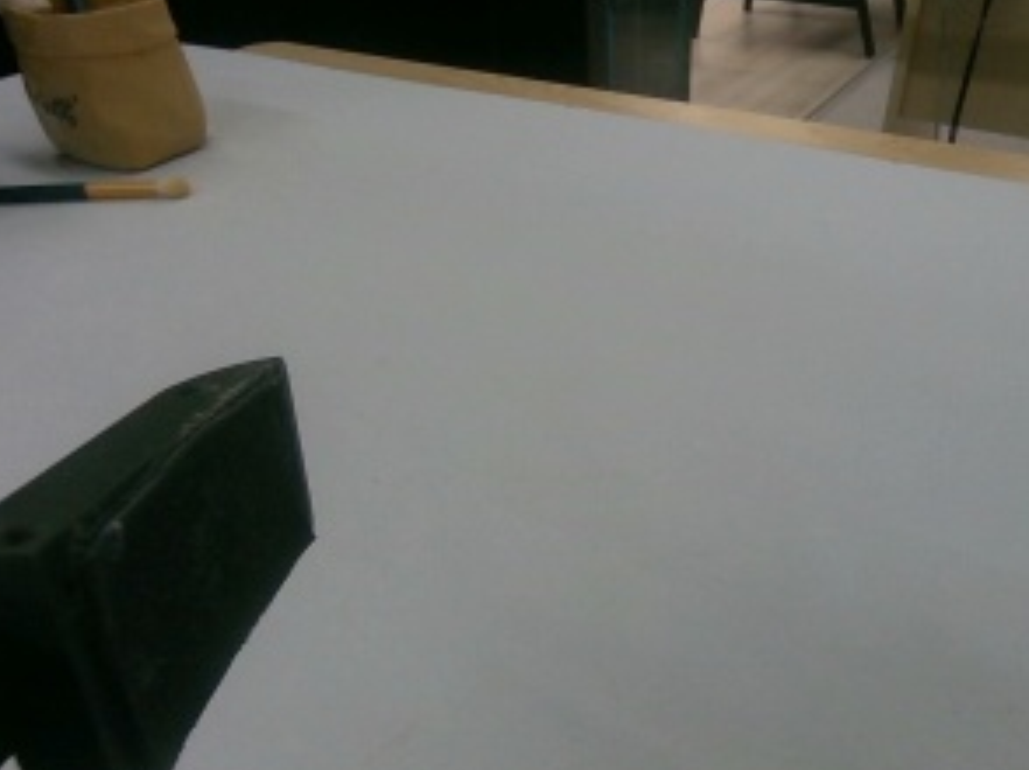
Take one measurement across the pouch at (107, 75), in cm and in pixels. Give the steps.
True span ≈ 7.7 cm
Edges: (33, 103), (181, 49)
Span in the image = √((181 − 33)² + (103 − 49)²) = 158 px
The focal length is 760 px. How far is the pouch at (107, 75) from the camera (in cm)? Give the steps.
Depth = focal length × true span / span in the image = 760 × 7.7 / 158 = 37.0 cm
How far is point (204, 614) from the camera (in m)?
0.07
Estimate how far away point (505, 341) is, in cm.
27.3
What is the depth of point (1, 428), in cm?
23.8
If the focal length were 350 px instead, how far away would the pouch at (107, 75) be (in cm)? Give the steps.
Depth = focal length × true span / span in the image = 350 × 7.7 / 158 = 17.1 cm
